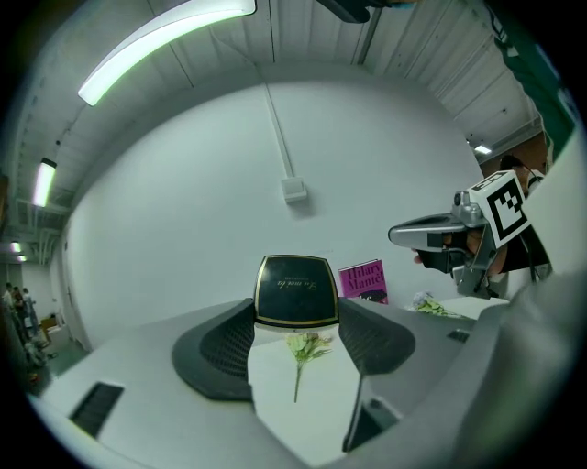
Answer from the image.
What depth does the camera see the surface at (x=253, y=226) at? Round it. approximately 21 inches
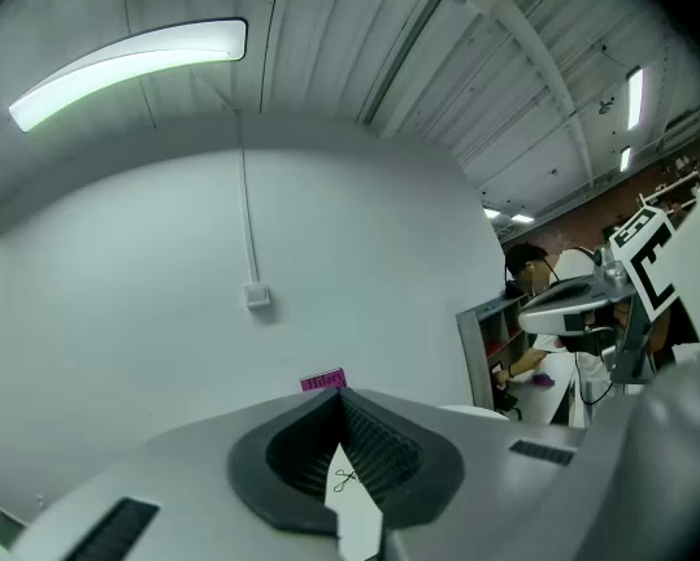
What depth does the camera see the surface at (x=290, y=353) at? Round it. approximately 27 inches
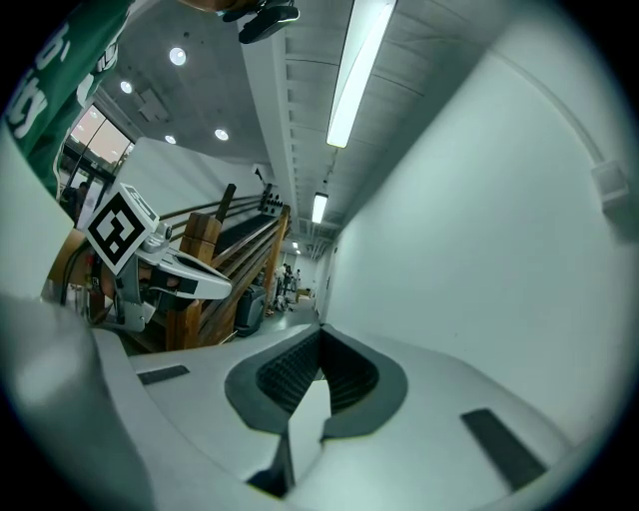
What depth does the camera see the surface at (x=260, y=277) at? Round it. approximately 110 inches
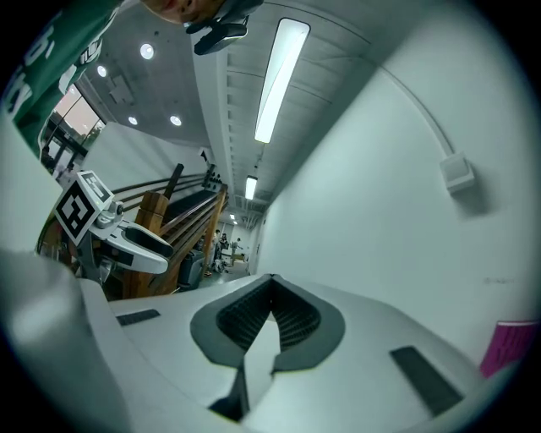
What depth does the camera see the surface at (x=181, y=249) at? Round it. approximately 67 inches
